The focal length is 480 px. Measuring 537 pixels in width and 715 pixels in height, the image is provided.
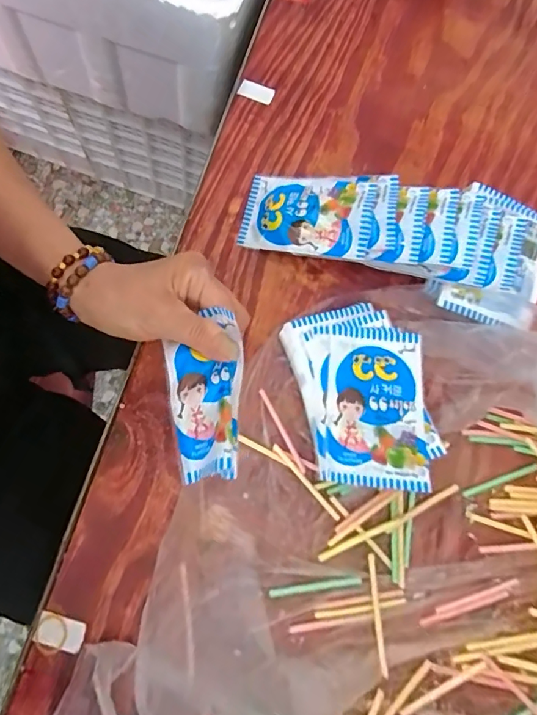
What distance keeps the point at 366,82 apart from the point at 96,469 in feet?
1.339

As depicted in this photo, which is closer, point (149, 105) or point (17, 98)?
point (149, 105)

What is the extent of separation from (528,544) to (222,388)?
249mm

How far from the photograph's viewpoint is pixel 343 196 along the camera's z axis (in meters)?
0.365

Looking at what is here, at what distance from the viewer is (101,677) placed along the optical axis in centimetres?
33.9

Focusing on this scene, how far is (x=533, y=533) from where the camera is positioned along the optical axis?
1.308 feet

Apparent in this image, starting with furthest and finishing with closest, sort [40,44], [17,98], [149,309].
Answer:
[17,98]
[40,44]
[149,309]

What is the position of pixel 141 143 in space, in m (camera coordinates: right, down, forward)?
(-0.227, -0.383, 0.771)

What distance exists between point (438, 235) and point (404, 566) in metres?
0.231

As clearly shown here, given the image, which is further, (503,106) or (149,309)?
(503,106)

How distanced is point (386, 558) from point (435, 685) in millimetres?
75

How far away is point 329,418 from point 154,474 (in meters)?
0.131

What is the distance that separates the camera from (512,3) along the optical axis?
0.442 m

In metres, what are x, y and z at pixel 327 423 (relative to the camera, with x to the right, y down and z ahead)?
(0.038, 0.039, 0.364)

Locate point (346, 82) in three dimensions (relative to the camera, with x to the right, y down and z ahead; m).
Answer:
(0.075, -0.260, 0.413)

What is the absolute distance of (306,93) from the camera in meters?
0.410

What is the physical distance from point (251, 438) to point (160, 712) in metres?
0.163

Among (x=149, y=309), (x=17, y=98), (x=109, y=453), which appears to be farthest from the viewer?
(x=17, y=98)

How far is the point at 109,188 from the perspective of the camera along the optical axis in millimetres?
994

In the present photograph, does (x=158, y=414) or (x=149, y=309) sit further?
(x=158, y=414)

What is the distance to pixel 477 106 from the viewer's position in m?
0.429

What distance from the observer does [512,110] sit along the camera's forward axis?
17.04 inches

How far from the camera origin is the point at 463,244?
0.368 meters
